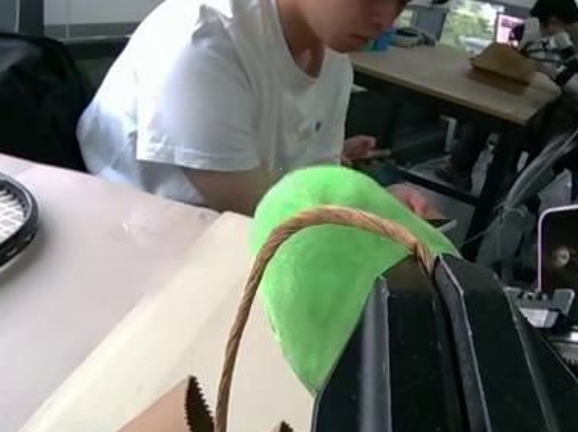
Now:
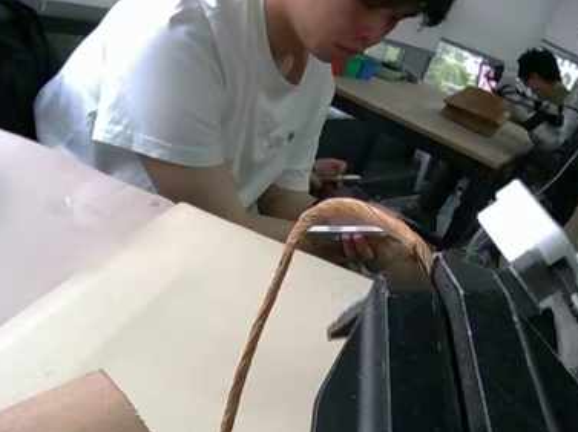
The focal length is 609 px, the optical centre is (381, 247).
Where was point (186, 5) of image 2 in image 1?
[205, 20]
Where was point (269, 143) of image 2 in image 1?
[298, 136]
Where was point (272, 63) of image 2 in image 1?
[291, 60]
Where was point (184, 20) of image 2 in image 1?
[205, 35]
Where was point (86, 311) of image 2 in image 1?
[160, 329]
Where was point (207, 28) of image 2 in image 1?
[227, 38]
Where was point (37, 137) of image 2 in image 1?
[85, 164]
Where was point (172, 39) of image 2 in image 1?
[196, 54]
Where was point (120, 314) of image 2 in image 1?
[190, 328]
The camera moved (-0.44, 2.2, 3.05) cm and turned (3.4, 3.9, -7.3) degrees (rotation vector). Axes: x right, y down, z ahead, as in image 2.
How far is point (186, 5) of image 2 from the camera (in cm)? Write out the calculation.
Same point in image 1: (205, 20)
Lens distortion: small
Without the rotation = (205, 20) rotated by (-3.4, -3.9, 7.3) degrees = (192, 33)
Parallax in y = 33 - 5 = 28 px
Pixels from centre = 33 - 247 = -214 px
Depth = (focal length * move down - pixels from centre * move ahead) / parallax = (609 * 2.2 - (-214) * 3.05) / 28 = (1339.8 - (-652.7)) / 28 = 1992.5 / 28 = 71.2 cm
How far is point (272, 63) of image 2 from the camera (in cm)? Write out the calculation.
Same point in image 1: (291, 60)
Lens distortion: small
Without the rotation = (291, 60) rotated by (-3.4, -3.9, 7.3) degrees = (272, 85)
Parallax in y = 85 - 63 = 22 px
Pixels from centre = 85 - 247 = -162 px
Depth = (focal length * move down - pixels from centre * move ahead) / parallax = (609 * 2.2 - (-162) * 3.05) / 22 = (1339.8 - (-494.1)) / 22 = 1833.9 / 22 = 83.4 cm
